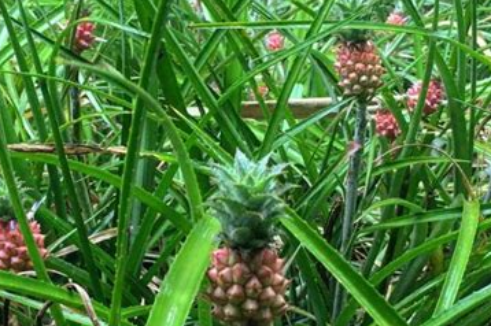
### Is the width of the small pineapple crown seen at (248, 202) above 18 mm? Answer yes or no.
Yes.

### I need the actual distance from the red-pink flower cluster seen at (11, 247) to the small pineapple crown seen at (248, 202), not the on-screen one. Use millimetres.
230 mm.

### what is distance of the red-pink flower cluster seen at (11, 247) to the camera
Use millimetres.
891 mm.

### Which has more distance from the camera: the ornamental pineapple seen at (247, 248) or the green stem seen at (351, 193)?
The green stem.

### the green stem seen at (351, 193), width
Use millimetres.
9 mm.

